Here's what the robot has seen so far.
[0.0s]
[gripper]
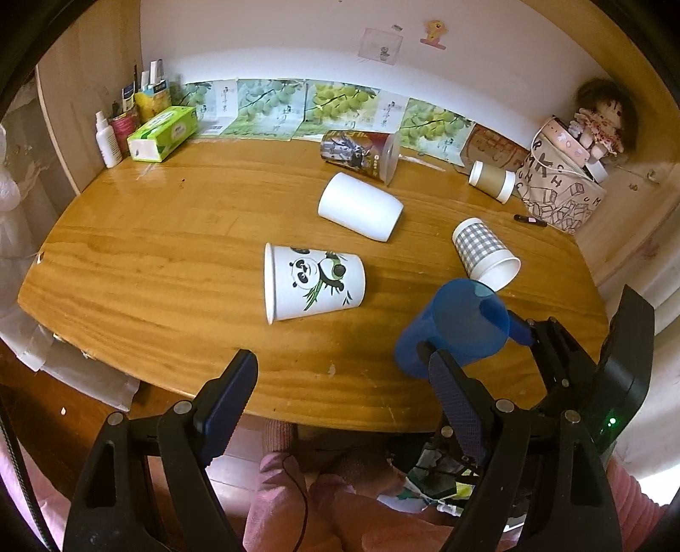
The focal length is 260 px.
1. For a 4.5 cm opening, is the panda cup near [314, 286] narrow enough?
No
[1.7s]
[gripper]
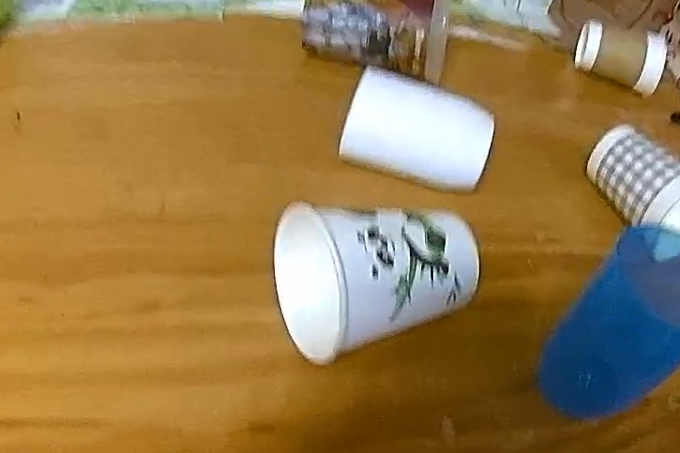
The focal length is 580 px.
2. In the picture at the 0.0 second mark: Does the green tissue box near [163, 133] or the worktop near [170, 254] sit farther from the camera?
green tissue box
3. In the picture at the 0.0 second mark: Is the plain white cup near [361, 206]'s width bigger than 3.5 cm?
Yes
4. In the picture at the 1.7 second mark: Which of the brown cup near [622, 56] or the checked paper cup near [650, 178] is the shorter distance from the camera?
checked paper cup
